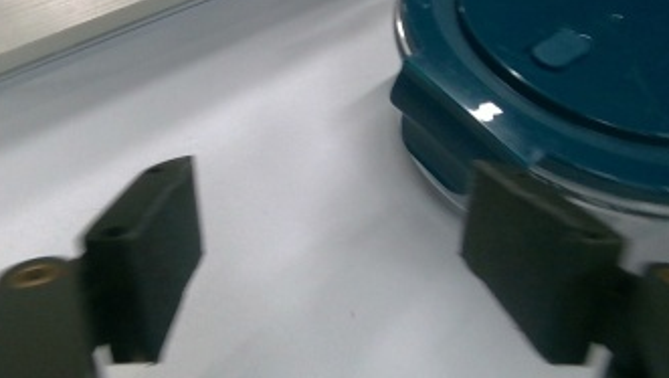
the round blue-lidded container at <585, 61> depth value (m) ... 0.15
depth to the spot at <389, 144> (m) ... 0.21
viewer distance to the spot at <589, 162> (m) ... 0.13
